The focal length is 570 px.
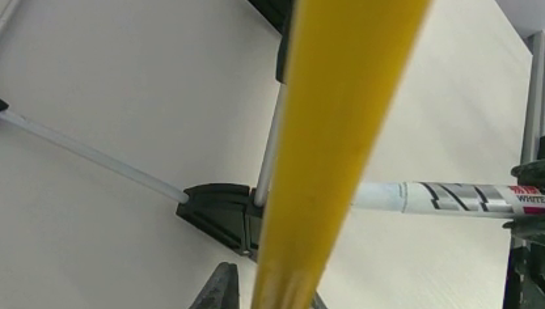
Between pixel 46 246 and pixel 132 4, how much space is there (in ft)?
0.449

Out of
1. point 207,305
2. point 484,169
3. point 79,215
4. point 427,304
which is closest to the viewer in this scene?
point 207,305

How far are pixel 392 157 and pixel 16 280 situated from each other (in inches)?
10.65

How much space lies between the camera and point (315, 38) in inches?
1.76

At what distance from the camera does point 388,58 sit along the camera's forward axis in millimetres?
45

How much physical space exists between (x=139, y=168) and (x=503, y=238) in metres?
0.335

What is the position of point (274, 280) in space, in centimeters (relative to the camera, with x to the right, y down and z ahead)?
(0.0, 1.6, 6.9)

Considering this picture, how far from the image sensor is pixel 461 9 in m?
0.596

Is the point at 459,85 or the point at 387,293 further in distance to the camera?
the point at 459,85

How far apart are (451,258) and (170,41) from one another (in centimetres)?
24.7

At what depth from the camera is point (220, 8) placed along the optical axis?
0.336 m

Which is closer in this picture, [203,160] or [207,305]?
[207,305]

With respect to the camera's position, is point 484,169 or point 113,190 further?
point 484,169

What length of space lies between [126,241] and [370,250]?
0.538ft

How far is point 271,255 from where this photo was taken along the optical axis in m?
0.066

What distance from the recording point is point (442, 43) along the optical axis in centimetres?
53.1

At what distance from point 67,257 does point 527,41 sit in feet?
2.358

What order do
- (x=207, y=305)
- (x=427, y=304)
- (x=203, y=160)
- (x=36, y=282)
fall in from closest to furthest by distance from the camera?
(x=207, y=305) → (x=36, y=282) → (x=203, y=160) → (x=427, y=304)

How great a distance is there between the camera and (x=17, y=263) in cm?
20.2

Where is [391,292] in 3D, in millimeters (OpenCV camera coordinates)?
(73, 85, 340)

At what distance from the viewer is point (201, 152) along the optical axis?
283 mm

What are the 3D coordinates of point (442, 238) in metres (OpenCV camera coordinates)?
(0.122, 0.061, 0.404)

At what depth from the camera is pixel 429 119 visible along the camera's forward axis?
1.499 ft
